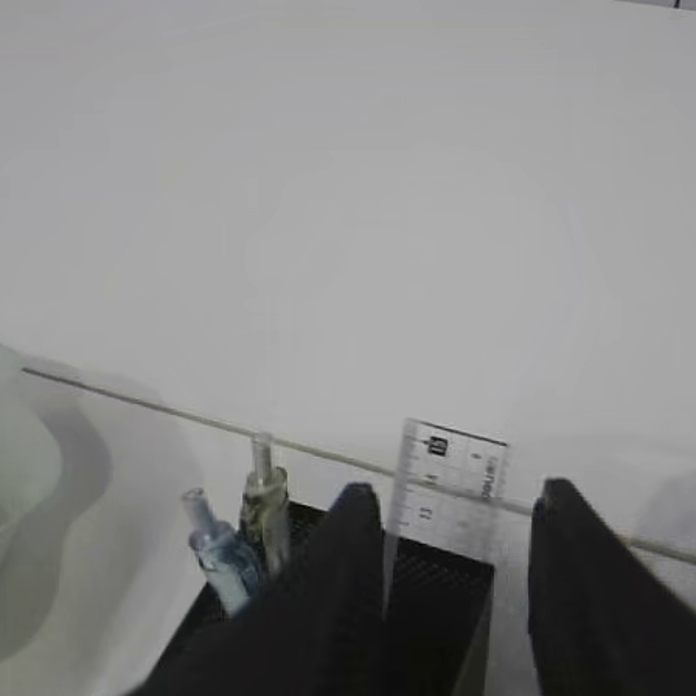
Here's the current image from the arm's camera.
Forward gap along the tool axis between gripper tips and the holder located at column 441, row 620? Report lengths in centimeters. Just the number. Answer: 5.1
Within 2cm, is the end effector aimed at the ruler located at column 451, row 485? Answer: No.
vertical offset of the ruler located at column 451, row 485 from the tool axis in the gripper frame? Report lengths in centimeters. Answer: 4.3 down
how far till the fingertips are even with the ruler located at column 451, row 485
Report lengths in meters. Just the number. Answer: 0.067
